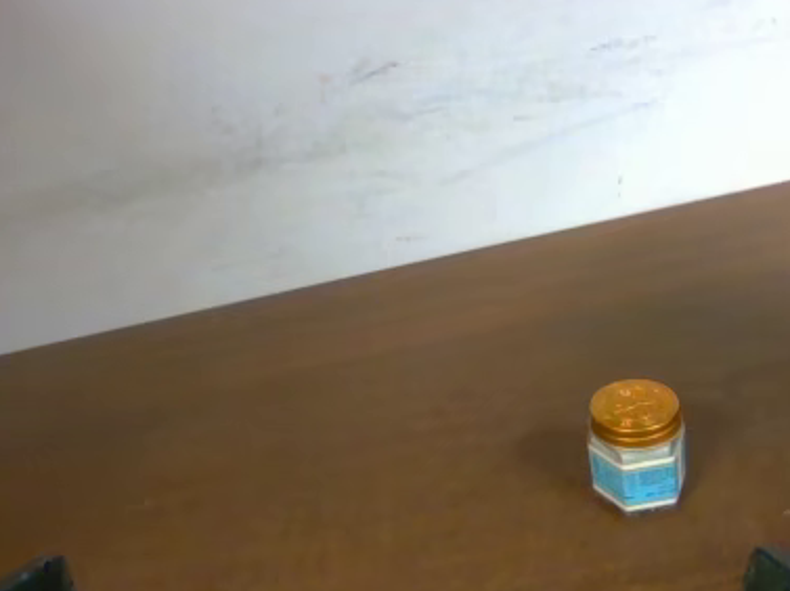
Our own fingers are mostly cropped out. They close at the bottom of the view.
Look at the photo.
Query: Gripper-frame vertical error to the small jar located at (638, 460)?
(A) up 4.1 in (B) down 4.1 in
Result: B
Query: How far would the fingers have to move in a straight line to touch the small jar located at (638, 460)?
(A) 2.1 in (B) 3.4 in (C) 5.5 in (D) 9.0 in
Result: D
